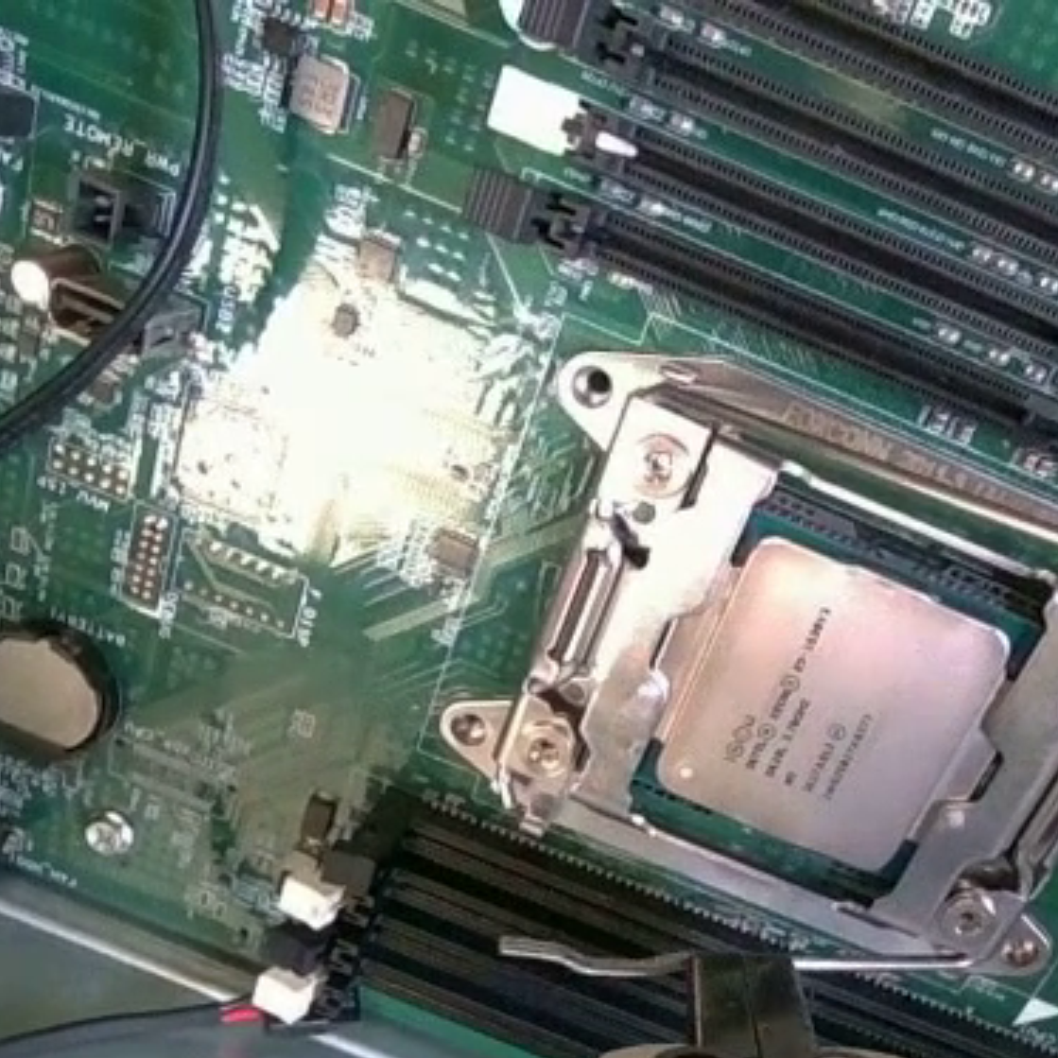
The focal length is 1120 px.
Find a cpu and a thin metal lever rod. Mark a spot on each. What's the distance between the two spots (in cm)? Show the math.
Cpu: pixel (832, 713), depth ≈ 15.5 cm
Thin metal lever rod: pixel (594, 965), depth ≈ 18.2 cm
Gap in the image plane ≈ 5.4 cm
Depth gap = 18.2 - 15.5 = 2.7 cm
Straight-line distance = √(gap in the image plane² + depth gap²) = √(5.4² + 2.7²) = 6.0 cm
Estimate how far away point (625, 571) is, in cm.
15.3
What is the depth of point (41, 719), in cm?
17.6
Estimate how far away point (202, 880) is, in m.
0.192
